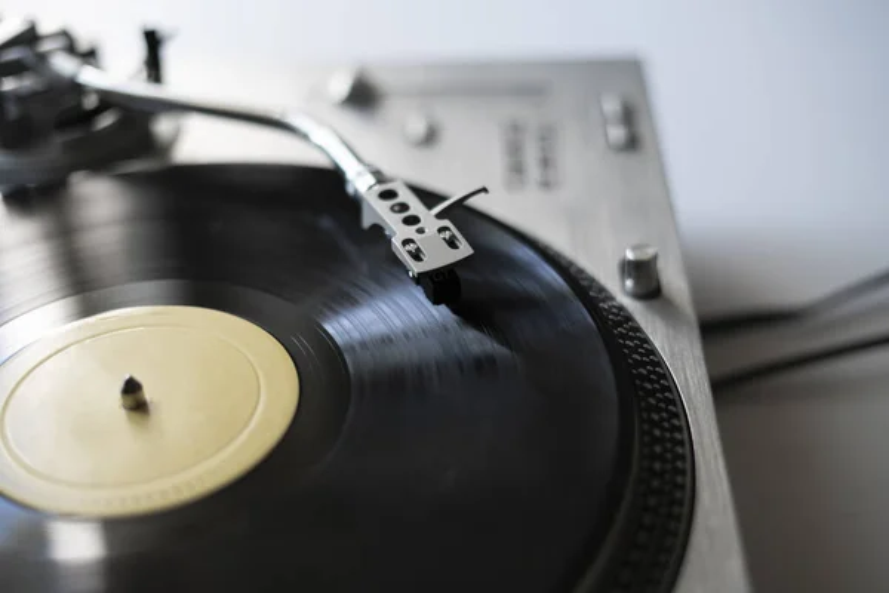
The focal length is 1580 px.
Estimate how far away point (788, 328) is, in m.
0.67
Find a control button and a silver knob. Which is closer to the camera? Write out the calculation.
Control button: at (617, 122), depth ≈ 70.7 cm
Silver knob: at (640, 272), depth ≈ 59.5 cm
Compare the depths: 59.5 < 70.7
Answer: silver knob
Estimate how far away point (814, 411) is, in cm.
62.2
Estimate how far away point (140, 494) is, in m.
0.51
